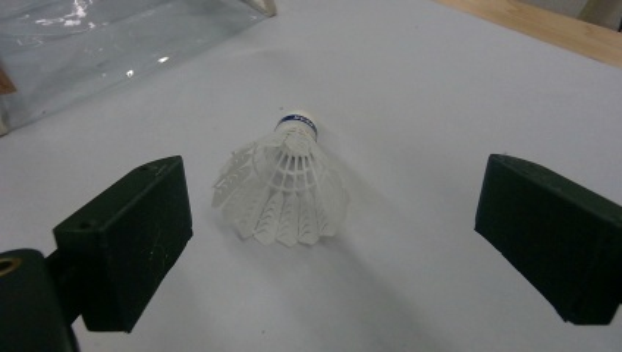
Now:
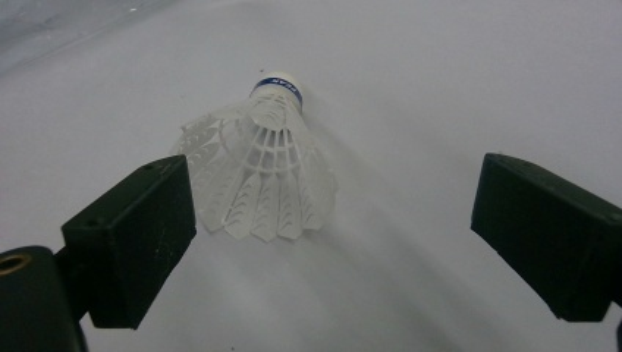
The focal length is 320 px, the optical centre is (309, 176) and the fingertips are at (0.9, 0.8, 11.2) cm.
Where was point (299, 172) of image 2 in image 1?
[315, 190]
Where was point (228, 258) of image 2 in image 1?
[257, 260]
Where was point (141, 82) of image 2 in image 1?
[179, 117]
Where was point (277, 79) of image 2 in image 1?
[298, 116]
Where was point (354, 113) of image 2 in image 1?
[361, 144]
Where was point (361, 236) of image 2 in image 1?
[368, 243]
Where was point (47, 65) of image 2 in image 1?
[99, 101]
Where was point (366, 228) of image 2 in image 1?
[372, 236]
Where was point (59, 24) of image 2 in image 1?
[109, 67]
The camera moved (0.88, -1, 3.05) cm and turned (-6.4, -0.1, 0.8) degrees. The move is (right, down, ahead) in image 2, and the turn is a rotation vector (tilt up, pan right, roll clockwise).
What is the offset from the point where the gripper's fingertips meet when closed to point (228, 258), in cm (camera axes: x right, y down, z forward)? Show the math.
In image 1: (257, 260)
Lens distortion: small
With the camera's turn undone = (257, 260) rotated by (6.4, 0.1, -0.8) degrees = (260, 223)
Parallax in y = 223 - 258 = -35 px
Pixels from centre = 223 - 176 = 47 px
Depth = (focal length * move down - pixels from centre * move ahead) / parallax = (320 * (-1) - 47 * 3.05) / (-35) = (-320 - 143.35) / (-35) = -463.35 / (-35) = 13.2 cm
Right of the camera = (x - centre x) * depth / focal length = (228 - 309) * 13.2 / 320 = -3.3 cm
Down from the camera = (y - centre y) * depth / focal length = (258 - 176) * 13.2 / 320 = 3.4 cm
From the fingertips = (right, down, depth) - fingertips = (-3.3, 3.4, 13.2) - (0.9, 0.8, 11.2) = (-4.2, 2.6, 2.0) cm
Would the fingertips close on that exact spot? no
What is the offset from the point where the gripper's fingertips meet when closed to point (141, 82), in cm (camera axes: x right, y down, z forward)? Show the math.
In image 1: (179, 117)
Lens distortion: small
With the camera's turn undone = (179, 117) rotated by (6.4, 0.1, -0.8) degrees = (175, 81)
Parallax in x = 175 - 141 = 34 px
Pixels from centre = 175 - 309 = -134 px
Depth = (focal length * move right - pixels from centre * move ahead) / parallax = (320 * 0.88 - (-134) * 3.05) / 34 = (281.6 - (-408.7)) / 34 = 690.3 / 34 = 20.3 cm
Right of the camera = (x - centre x) * depth / focal length = (141 - 309) * 20.3 / 320 = -10.7 cm
Down from the camera = (y - centre y) * depth / focal length = (82 - 176) * 20.3 / 320 = -6.0 cm
From the fingertips = (right, down, depth) - fingertips = (-10.7, -6.0, 20.3) - (0.9, 0.8, 11.2) = (-11.6, -6.8, 9.1) cm
Would the fingertips close on that exact spot? no
